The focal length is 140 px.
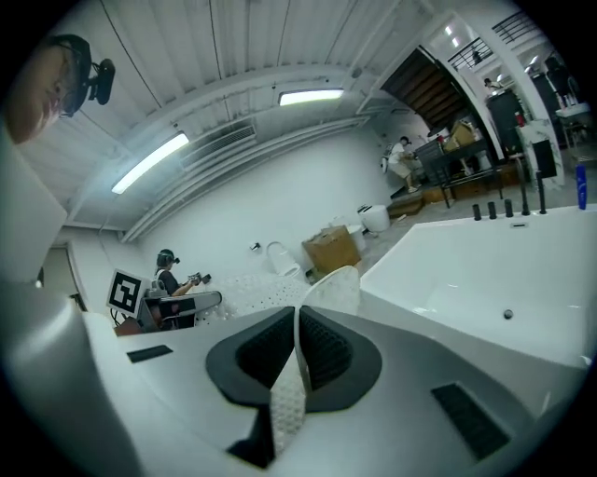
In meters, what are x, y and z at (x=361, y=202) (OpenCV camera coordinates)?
(1.610, -0.815, 3.250)

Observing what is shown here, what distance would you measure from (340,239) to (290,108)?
254.2cm

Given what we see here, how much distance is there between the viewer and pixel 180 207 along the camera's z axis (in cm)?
229.4

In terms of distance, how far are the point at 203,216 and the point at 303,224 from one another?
6.549ft

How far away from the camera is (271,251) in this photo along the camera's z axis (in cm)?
244.4

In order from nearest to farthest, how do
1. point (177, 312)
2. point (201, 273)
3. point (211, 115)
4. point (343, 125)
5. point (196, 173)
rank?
1. point (177, 312)
2. point (211, 115)
3. point (196, 173)
4. point (201, 273)
5. point (343, 125)

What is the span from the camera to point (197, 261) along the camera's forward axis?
7.802ft

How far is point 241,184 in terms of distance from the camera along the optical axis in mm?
2629

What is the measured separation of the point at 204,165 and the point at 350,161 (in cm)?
325.9

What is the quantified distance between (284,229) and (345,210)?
1.50 m

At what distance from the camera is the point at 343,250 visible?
7.012 feet

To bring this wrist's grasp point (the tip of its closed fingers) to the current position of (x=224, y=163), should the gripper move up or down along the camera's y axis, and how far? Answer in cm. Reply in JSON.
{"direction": "up", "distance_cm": 129.4}

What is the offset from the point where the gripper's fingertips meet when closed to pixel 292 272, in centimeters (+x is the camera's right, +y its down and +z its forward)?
(-5.0, 51.8, 202.9)

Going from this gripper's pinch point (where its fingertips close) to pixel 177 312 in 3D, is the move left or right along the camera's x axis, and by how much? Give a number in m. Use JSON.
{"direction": "left", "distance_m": 0.184}

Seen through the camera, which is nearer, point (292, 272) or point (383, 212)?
point (292, 272)

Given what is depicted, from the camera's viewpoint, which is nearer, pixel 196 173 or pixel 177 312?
pixel 177 312

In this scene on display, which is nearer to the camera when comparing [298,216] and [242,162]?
[242,162]

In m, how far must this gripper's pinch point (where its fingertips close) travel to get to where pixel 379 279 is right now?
0.78

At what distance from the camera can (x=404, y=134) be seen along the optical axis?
3812mm

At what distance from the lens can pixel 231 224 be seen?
8.408ft

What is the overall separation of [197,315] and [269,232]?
254.4cm

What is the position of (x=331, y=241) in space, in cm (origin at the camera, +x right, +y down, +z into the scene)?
(53.5, 9.3, 209.0)

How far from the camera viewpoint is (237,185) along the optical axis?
261.2 centimetres

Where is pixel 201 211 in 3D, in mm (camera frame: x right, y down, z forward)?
(-1854, -480, 2433)

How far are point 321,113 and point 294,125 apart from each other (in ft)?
2.34

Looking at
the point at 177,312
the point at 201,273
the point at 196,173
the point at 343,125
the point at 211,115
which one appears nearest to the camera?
the point at 177,312

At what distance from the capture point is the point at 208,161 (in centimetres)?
197.1
